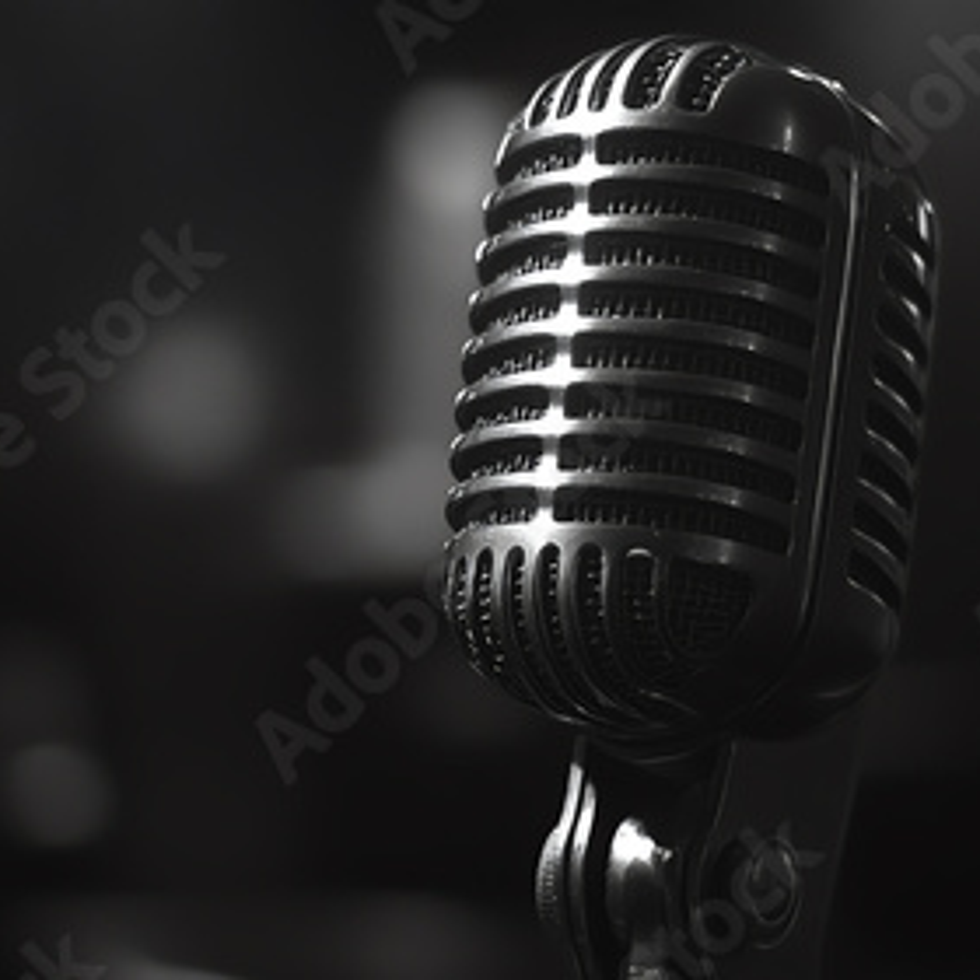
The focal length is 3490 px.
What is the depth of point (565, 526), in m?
0.636
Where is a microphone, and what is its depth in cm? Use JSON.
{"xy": [691, 397], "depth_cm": 63.6}
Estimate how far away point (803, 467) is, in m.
0.642
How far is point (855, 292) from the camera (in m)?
0.649
